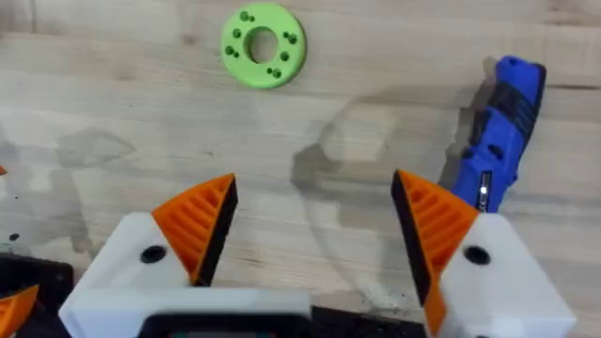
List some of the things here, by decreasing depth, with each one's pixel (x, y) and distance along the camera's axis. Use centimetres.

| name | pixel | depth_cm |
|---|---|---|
| green plastic ring | [250, 19] | 36.2 |
| blue cordless screwdriver | [500, 133] | 32.0 |

